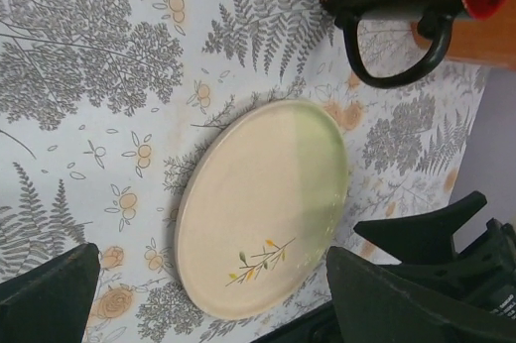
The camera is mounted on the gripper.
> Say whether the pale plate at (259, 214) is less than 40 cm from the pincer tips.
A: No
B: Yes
B
